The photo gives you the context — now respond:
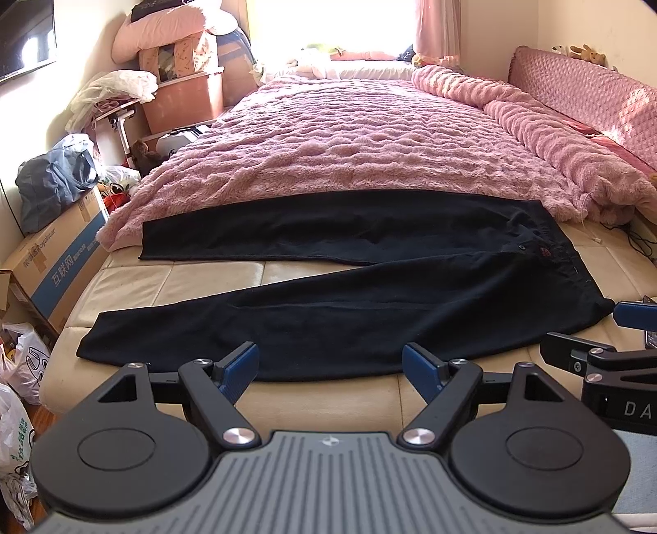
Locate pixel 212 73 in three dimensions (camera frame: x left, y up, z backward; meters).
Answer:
(0.769, 1.325, -1.593)

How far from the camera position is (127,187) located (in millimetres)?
1341

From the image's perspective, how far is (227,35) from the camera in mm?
1639

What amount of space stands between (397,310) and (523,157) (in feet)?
2.510

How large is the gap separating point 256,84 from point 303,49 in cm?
55.0

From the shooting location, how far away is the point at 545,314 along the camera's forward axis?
0.397 meters

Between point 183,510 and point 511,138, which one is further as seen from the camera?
point 511,138

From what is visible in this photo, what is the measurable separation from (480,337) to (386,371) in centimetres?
14.6

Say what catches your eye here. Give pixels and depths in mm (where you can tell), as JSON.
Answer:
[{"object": "pink padded headboard", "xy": [596, 95]}, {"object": "pink fluffy blanket", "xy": [349, 140], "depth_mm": 808}]

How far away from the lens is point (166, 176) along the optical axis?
0.683m

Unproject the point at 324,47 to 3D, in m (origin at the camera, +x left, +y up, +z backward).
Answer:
(0.038, 1.940, -2.094)

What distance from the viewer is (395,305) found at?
1.437ft

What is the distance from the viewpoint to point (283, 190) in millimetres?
630

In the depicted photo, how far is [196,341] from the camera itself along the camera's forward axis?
40.1 centimetres

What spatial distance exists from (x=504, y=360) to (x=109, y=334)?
60.4 cm

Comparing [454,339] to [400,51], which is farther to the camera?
[400,51]

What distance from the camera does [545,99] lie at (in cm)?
151.1

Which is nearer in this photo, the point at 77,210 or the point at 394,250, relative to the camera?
the point at 394,250
